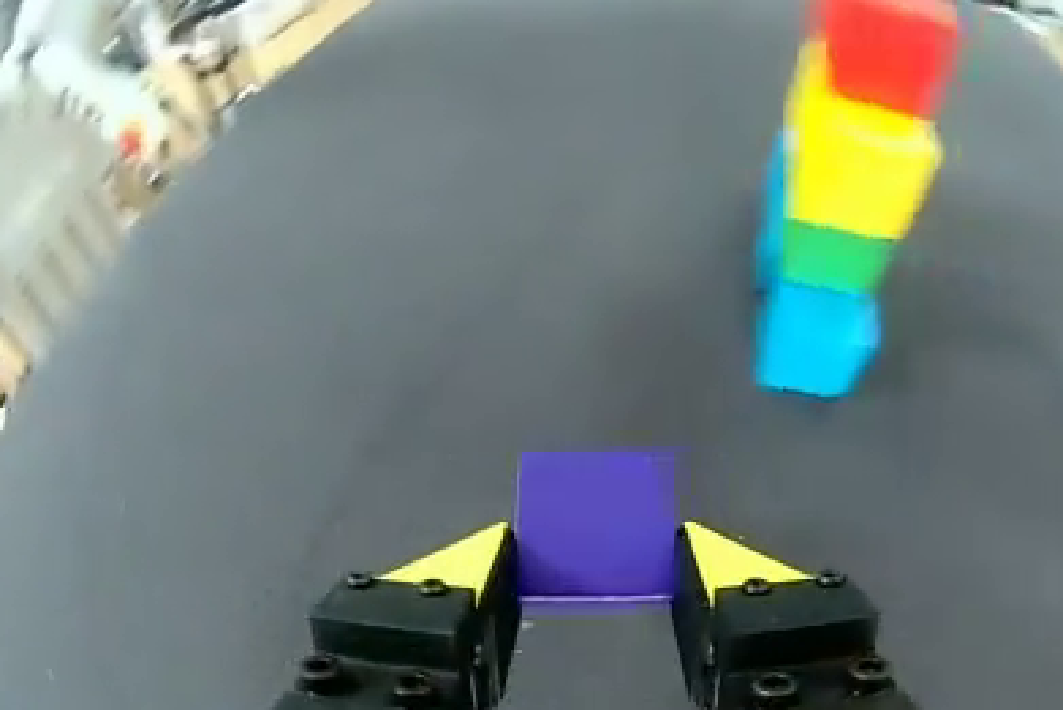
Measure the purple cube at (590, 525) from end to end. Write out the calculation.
Physical span ≈ 3.0 cm
Opposite edges: (515, 525), (675, 525)
Span in pixels = 675 − 515 = 160 px
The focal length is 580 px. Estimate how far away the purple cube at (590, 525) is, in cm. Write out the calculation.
Distance from the camera = focal length × physical span ÷ span in pixels = 580 × 3.0 ÷ 160 = 10.9 cm
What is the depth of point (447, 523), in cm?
15.5
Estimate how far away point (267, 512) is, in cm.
15.2
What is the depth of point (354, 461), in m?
0.166
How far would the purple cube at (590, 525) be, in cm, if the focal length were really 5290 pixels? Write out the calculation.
Distance from the camera = focal length × physical span ÷ span in pixels = 5290 × 3.0 ÷ 160 = 99.2 cm
